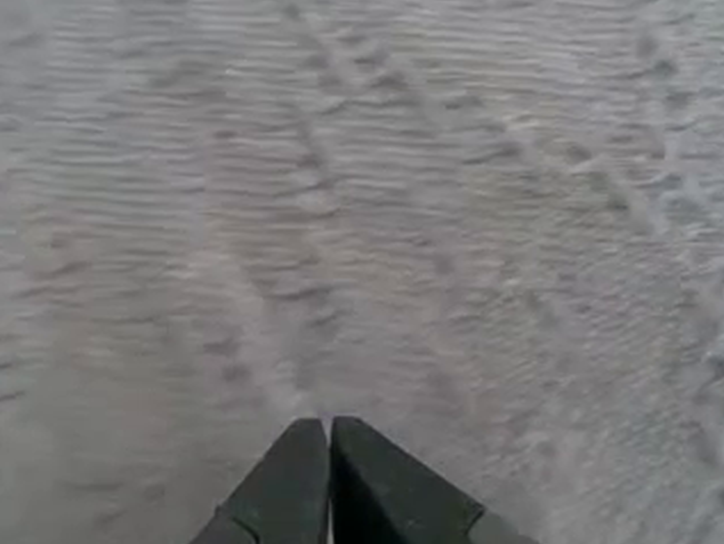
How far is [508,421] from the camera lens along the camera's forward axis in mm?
130

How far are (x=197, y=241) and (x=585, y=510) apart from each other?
0.09 m

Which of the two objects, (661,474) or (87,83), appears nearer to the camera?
(661,474)

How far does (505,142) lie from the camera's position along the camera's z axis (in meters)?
0.15

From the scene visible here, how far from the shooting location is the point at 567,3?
0.505ft

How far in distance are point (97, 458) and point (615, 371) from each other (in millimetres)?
95

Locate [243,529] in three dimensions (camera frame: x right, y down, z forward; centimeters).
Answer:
(-1.1, 2.4, 6.7)

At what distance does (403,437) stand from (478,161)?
0.177 ft

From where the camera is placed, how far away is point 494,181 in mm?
144

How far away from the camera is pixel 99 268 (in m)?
0.15

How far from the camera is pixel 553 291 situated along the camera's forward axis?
136mm

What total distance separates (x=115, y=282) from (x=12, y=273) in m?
0.02

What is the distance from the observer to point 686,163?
0.14 meters

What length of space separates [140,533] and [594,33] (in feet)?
0.42

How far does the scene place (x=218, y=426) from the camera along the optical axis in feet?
0.44

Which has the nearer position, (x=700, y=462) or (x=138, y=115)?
(x=700, y=462)

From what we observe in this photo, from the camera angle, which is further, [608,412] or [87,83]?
[87,83]

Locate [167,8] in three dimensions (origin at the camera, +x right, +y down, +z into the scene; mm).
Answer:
(-43, -58, 164)

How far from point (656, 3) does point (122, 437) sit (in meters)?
0.13

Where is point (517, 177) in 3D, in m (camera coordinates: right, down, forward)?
(0.028, -0.017, 0.144)

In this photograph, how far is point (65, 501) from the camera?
132 mm
